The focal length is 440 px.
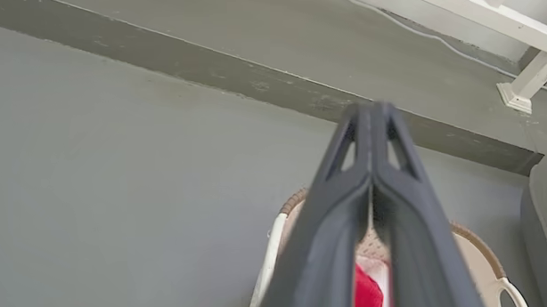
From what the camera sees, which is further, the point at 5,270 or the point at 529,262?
the point at 529,262

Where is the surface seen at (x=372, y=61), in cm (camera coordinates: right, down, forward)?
(19.0, -17.7, 81.0)

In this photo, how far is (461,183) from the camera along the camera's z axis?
78.0 centimetres

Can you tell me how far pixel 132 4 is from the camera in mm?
690

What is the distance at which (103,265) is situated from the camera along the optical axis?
1.752 ft

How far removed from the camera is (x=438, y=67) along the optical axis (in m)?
0.88

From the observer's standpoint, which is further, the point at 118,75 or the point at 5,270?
the point at 118,75

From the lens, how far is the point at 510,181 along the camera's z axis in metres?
0.83

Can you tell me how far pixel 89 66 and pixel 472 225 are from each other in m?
0.67

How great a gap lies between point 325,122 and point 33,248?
45.2 cm

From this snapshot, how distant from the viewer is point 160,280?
0.54 m

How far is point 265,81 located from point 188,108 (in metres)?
0.13

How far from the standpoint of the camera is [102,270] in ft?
1.74

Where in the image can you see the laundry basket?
(476,256)

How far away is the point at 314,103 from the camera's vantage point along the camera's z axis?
75.0cm

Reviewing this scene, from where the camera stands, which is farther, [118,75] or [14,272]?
[118,75]

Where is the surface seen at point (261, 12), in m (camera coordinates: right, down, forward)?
(-0.024, -0.263, 0.793)

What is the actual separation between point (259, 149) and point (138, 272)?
243 mm
